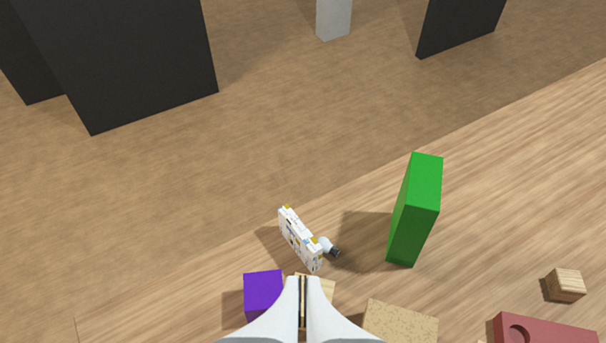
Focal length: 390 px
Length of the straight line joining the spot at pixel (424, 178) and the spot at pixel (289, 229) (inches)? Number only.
7.9
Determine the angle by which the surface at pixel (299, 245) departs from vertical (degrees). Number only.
0
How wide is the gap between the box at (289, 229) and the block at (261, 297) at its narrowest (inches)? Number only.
1.7
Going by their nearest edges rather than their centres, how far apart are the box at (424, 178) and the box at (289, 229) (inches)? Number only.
3.7
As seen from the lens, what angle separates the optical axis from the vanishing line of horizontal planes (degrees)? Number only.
50
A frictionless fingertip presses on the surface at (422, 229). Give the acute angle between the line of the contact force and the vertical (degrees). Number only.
90
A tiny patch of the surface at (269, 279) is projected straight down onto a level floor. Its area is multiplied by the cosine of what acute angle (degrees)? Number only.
0
